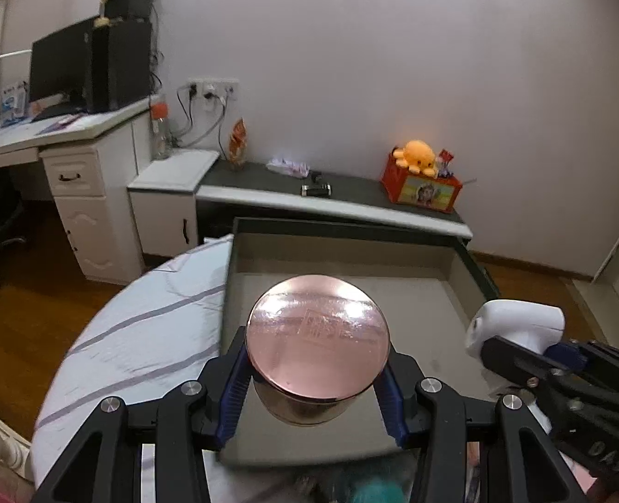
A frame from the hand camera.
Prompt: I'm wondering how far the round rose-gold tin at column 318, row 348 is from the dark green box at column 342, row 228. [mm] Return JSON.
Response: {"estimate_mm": 234}

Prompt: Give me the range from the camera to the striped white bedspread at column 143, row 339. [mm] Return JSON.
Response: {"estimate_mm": 216}

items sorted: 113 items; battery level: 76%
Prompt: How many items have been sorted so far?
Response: So far, 113 items have been sorted.

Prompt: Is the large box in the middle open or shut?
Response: Open at the top

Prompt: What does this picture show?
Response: A black gripper holds a shiny rose-gold round object over an open box in a room with a white desk and a low shelf against the wall.

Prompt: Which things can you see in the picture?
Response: There is a shiny round rose-gold object, black gripper jaws, a large open box, a white object on the right, an orange plush toy, a desk and a monitor.

